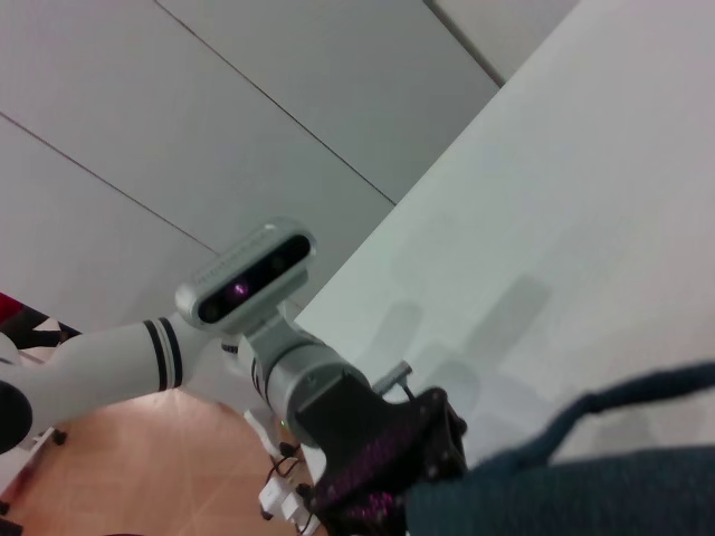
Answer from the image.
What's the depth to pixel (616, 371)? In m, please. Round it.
Roughly 0.51 meters from the viewpoint.

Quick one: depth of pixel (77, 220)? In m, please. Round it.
1.33 meters from the camera.

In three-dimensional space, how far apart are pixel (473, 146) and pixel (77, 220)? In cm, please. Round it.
The distance is about 86 centimeters.

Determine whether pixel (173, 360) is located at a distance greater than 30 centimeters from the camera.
yes

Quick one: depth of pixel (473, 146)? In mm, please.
Approximately 817 millimeters.

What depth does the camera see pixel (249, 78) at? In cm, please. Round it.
Maybe 129 centimeters.

